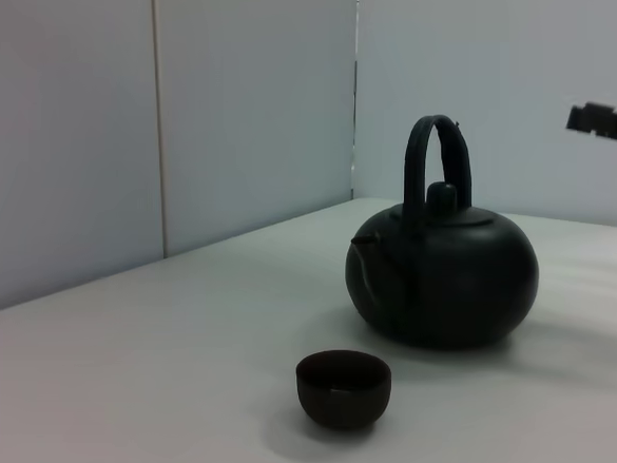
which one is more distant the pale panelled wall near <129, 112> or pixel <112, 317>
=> the pale panelled wall near <129, 112>
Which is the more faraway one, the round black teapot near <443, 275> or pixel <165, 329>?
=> pixel <165, 329>
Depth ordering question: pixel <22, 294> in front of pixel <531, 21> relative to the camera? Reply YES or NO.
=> YES
